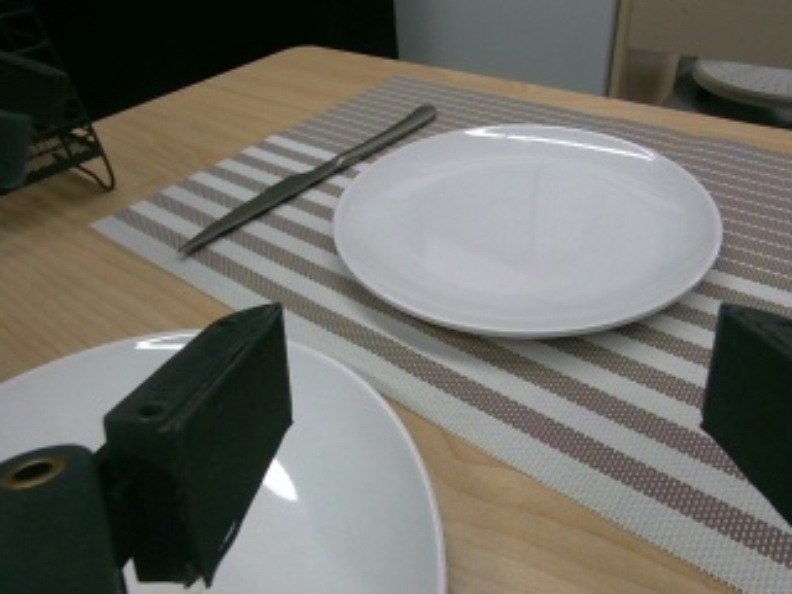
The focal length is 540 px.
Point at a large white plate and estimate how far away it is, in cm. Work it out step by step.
Position in the image: (528, 231)
Edge pixels: (335, 231), (721, 231)
Span in pixels = 721 − 335 = 386 px
Real span ≈ 19.2 cm
Depth = focal length × real span ÷ span in pixels = 540 × 19.2 ÷ 386 = 26.9 cm
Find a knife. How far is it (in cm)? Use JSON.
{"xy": [298, 181], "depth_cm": 35.1}
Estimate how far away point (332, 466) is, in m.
0.182
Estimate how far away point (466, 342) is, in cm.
23.8
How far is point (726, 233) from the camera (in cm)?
29.0
